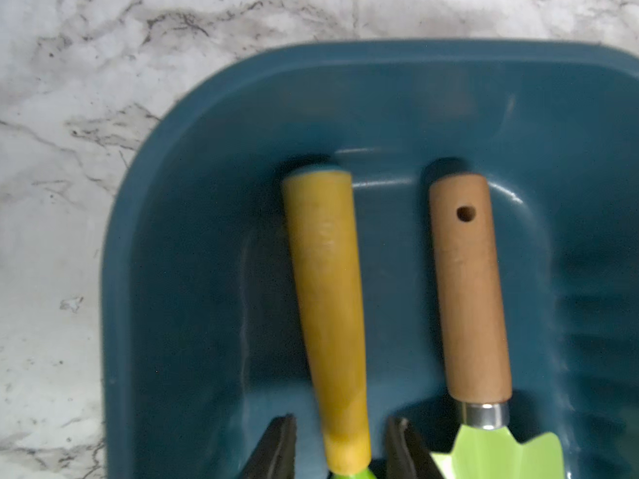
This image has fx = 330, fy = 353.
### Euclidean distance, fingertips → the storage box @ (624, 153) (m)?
Straight-line range from the fingertips to the storage box @ (624, 153): 0.121 m.

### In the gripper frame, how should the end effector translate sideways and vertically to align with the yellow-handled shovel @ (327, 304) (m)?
The alignment correction needed for the yellow-handled shovel @ (327, 304) in gripper coordinates is 0.004 m left and 0.020 m up.

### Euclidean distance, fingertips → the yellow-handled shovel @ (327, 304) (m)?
Straight-line range from the fingertips to the yellow-handled shovel @ (327, 304): 0.037 m.

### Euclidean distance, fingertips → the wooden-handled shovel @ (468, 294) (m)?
Straight-line range from the fingertips to the wooden-handled shovel @ (468, 294): 0.066 m.

